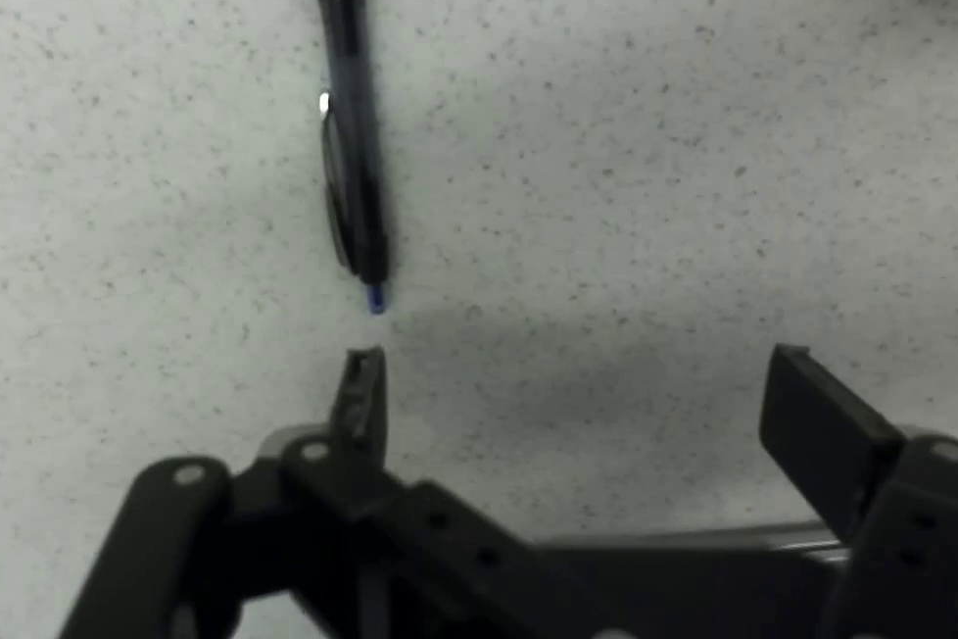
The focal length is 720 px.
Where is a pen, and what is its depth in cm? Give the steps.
Pixel: (355, 120)
Endpoints: (322, 125), (376, 120)
Size in pixels = sqrt((376 - 322)^2 + (125 - 120)^2) = 54 px
Physical size ≈ 1.4 cm
Distance = focal length * physical size / size in pixels = 720 * 1.4 / 54 = 18.7 cm
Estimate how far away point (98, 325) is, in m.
0.206
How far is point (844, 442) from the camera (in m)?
0.129
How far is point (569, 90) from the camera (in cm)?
17.9
